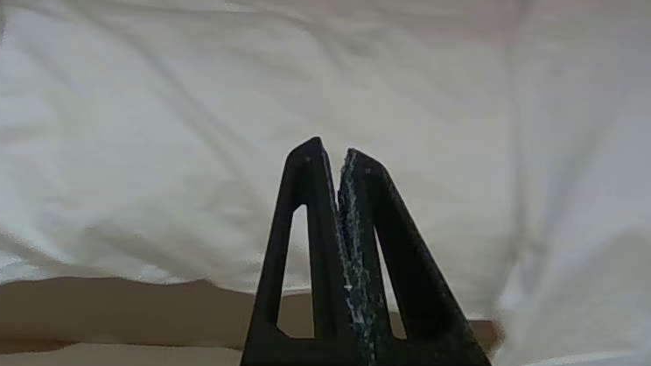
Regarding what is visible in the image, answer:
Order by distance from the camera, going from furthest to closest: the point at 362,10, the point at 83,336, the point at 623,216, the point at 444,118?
the point at 83,336, the point at 362,10, the point at 444,118, the point at 623,216

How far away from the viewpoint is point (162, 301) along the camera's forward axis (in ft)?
2.908

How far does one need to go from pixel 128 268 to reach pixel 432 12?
0.435 metres

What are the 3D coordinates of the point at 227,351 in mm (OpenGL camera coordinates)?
(-175, -296, -978)

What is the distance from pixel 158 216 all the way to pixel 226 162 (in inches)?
3.51

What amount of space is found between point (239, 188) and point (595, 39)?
1.214 feet

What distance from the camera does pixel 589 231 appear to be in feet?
1.612

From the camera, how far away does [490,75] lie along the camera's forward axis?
22.21 inches

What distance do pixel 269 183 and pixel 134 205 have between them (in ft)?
0.449

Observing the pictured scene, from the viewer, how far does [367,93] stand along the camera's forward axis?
558 millimetres

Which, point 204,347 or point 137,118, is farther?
point 204,347

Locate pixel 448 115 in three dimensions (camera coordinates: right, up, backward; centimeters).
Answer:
(11.7, 6.5, -55.2)

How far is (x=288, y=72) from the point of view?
0.563 meters

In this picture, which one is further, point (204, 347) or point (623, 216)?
point (204, 347)

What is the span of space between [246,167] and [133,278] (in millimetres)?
208

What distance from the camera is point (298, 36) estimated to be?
587 mm

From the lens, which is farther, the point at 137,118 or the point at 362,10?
the point at 362,10

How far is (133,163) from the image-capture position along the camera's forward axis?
21.28 inches

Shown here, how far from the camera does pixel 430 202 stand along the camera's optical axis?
21.78 inches

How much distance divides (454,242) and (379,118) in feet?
0.472

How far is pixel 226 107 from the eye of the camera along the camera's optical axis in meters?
0.543

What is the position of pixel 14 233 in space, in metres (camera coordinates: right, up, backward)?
(-0.327, -0.053, -0.571)

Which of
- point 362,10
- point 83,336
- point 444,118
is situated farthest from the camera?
point 83,336
